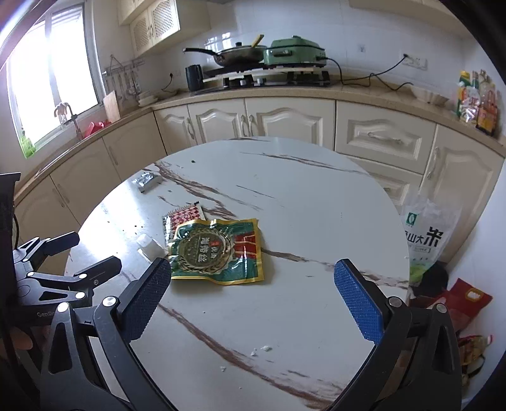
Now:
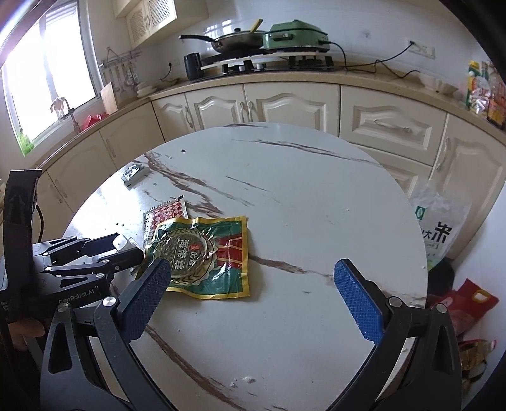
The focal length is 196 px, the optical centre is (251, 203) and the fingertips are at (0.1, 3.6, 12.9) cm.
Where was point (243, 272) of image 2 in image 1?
[257, 262]
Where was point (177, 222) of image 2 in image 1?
[197, 223]
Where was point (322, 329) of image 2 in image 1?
[324, 306]
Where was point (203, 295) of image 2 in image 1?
[224, 282]
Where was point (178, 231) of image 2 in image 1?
[198, 230]
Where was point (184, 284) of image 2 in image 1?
[208, 273]
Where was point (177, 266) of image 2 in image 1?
[200, 259]
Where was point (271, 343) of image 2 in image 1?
[284, 317]
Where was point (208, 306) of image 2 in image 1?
[229, 290]
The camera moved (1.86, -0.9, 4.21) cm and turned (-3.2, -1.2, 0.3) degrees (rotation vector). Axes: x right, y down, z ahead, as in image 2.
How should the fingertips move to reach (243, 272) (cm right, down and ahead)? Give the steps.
In image 1: (257, 262)
Lens distortion: small
Corrected for the turn = (257, 262) rotated by (3.2, 1.2, -0.3) degrees = (261, 250)
Shift in y = 250 - 272 = -22 px
Pixels from centre = 250 - 203 = 47 px
Depth = (focal length * move down - pixels from centre * move ahead) / shift = (196 * (-0.9) - 47 * 4.21) / (-22) = (-176.4 - 197.87) / (-22) = -374.27 / (-22) = 17.0 cm
Right of the camera ≈ -0.8 cm
Down from the camera ≈ 6.3 cm
From the fingertips = (right, down, depth) - fingertips = (-0.8, 6.3, 17.0) - (0.1, 3.6, 12.9) = (-0.9, 2.7, 4.1) cm
Between the fingers? no
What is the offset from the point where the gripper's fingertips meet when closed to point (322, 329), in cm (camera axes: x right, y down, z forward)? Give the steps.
In image 1: (324, 306)
Lens distortion: too large to triangulate
Depth ≈ 11.7 cm
Right of the camera ≈ 5.3 cm
Down from the camera ≈ 9.4 cm
From the fingertips = (right, down, depth) - fingertips = (5.3, 9.4, 11.7) - (0.1, 3.6, 12.9) = (5.2, 5.8, -1.2) cm
Between the fingers? no
